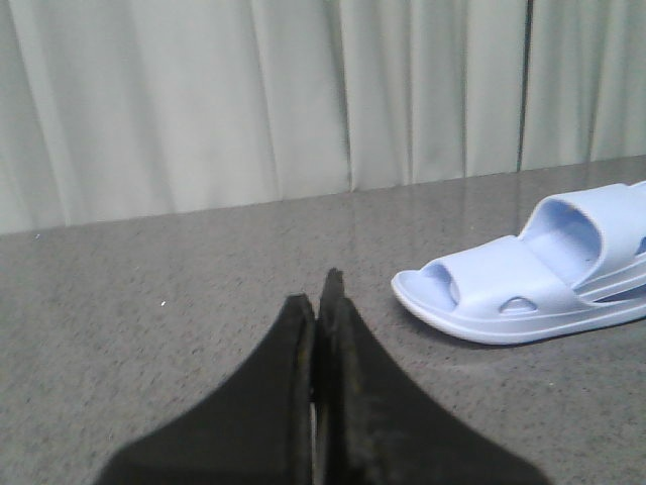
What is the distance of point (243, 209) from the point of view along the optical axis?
0.758m

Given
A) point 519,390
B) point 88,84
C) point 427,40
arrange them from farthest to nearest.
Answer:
point 427,40 > point 88,84 > point 519,390

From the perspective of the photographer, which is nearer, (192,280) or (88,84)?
(192,280)

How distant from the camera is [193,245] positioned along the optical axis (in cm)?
64.4

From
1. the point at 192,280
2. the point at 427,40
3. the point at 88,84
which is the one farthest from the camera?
the point at 427,40

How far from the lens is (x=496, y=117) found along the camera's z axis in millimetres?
799

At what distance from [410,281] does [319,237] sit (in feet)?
0.663

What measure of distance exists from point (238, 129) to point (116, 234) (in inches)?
8.97

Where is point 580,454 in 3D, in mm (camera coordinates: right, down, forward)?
(159, 145, 308)

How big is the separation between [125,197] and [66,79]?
0.584 ft

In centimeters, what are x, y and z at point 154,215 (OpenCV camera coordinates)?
(-25.7, -0.7, 75.5)

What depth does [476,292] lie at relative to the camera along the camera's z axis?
41.0cm

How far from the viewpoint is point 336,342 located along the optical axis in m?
0.101

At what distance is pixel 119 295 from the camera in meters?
0.533

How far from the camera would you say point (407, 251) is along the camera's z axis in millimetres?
583

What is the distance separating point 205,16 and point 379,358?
0.671 m

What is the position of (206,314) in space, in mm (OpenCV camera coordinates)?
(-115, 92, 485)

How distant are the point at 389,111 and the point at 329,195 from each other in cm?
15.9

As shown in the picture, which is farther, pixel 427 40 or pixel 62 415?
pixel 427 40

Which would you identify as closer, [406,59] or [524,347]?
[524,347]

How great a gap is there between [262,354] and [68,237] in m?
0.696

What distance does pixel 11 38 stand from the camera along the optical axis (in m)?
0.628

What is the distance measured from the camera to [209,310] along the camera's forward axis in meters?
0.493
